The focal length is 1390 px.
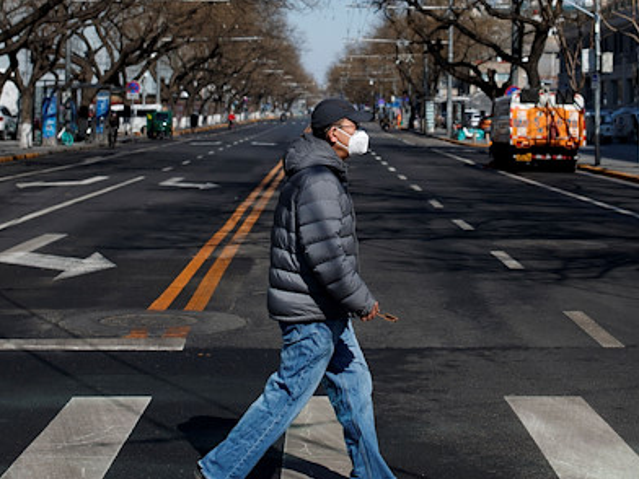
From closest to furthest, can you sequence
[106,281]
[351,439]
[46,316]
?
1. [351,439]
2. [46,316]
3. [106,281]

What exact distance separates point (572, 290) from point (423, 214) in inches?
380

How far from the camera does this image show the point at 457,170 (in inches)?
1557

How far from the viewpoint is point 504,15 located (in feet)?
181

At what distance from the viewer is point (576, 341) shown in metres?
10.0

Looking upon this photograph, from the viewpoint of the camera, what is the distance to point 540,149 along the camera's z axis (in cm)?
3854

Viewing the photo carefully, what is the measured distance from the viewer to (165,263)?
15.1m

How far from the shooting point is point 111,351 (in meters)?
9.38

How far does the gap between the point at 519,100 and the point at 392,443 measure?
112 ft

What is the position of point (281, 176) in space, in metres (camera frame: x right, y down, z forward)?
(-0.93, -1.53, 33.83)

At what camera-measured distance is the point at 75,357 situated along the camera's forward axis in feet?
29.9

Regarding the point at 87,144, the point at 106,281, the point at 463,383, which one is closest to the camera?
the point at 463,383

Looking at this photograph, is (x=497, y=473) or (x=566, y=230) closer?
(x=497, y=473)

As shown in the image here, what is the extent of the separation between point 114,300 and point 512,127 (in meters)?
27.8

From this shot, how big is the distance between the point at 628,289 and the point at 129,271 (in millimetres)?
5029

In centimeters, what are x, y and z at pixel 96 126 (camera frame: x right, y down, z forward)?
(-1159, -590, 7224)

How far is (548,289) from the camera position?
42.8 ft

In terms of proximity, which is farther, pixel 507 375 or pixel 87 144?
pixel 87 144

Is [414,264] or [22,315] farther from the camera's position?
[414,264]

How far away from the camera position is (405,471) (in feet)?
20.5

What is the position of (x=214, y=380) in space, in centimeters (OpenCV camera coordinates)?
(-64, 85, 840)

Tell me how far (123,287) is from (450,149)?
50.1 m

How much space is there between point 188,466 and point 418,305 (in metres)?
5.78
